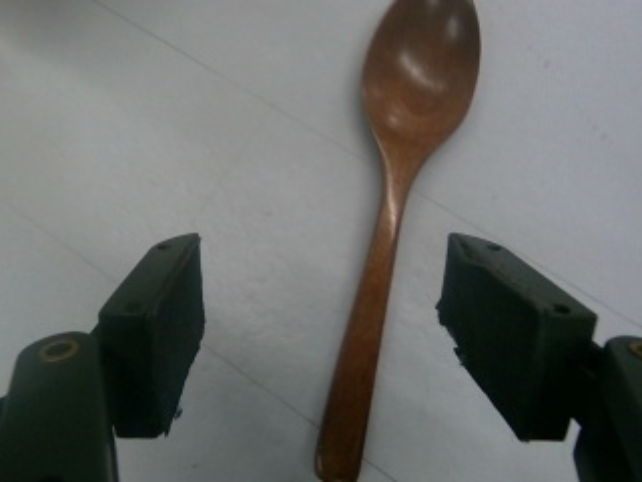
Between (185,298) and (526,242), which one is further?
(526,242)

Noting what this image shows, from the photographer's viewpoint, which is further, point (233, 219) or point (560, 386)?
point (233, 219)

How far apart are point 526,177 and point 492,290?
0.105 m

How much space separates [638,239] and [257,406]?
15.4cm

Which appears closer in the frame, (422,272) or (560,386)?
(560,386)

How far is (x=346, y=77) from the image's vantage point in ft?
0.577

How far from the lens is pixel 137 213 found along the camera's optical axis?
0.554ft

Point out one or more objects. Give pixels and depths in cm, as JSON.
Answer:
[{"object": "brown wooden spoon", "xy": [400, 201], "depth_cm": 16.1}]

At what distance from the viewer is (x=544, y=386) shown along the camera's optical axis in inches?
2.87

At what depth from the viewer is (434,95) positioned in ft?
0.521

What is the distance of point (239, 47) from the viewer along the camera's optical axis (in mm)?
177

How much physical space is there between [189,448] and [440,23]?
17.9cm

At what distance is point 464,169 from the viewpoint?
0.565 feet

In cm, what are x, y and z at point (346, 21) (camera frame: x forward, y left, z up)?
(17.9, -1.0, 9.0)

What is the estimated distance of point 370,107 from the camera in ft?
0.532

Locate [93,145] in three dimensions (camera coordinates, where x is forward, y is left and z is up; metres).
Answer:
(0.172, 0.094, 0.039)

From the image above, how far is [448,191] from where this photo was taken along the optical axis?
0.171 meters

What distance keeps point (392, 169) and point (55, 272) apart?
0.452 feet
